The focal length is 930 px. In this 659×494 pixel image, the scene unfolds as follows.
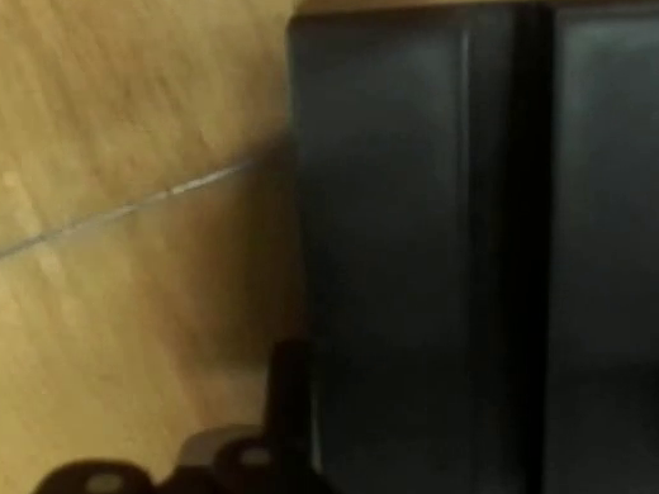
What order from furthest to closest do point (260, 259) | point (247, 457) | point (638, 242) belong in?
point (260, 259) → point (638, 242) → point (247, 457)

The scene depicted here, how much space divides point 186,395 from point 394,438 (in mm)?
43

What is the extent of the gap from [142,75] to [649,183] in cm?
8.1

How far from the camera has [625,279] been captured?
0.470ft

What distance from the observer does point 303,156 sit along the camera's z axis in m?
0.14

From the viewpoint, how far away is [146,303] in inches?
6.54

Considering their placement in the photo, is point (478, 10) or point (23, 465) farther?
point (23, 465)

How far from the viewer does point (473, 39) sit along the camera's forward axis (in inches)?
5.14

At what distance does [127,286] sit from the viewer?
16.5cm

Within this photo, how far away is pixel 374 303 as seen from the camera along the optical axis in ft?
0.47

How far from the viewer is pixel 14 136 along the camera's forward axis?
0.16 metres

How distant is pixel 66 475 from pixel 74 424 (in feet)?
0.22

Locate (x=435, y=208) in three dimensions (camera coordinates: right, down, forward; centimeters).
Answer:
(1.6, -0.6, 13.7)

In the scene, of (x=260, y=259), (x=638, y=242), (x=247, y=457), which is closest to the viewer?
(x=247, y=457)

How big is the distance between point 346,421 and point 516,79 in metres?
0.06

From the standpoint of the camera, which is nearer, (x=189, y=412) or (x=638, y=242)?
(x=638, y=242)

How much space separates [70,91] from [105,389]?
0.06m

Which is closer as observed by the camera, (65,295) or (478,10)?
(478,10)

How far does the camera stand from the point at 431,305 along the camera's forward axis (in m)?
0.14

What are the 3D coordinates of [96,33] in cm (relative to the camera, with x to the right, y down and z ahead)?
(-3.7, -3.4, 14.9)

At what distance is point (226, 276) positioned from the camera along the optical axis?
0.535 ft

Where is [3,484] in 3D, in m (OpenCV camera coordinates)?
(-0.064, 0.047, 0.182)

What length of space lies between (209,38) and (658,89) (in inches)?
2.68
